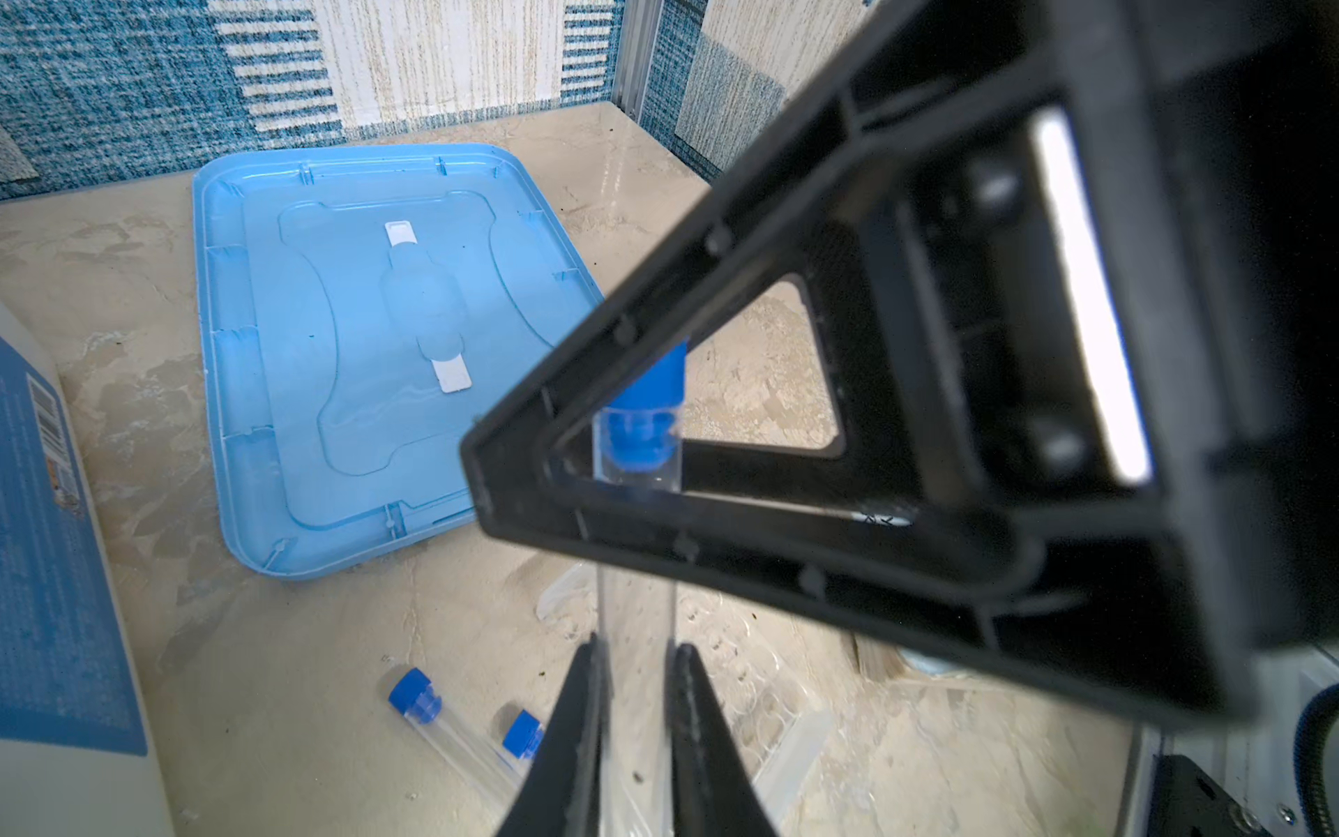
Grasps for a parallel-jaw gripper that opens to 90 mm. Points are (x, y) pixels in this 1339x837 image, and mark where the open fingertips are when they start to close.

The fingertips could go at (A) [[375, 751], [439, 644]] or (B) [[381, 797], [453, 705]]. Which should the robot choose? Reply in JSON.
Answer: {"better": "A", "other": "slips"}

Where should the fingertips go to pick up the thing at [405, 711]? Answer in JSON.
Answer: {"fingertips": [[383, 744], [452, 662]]}

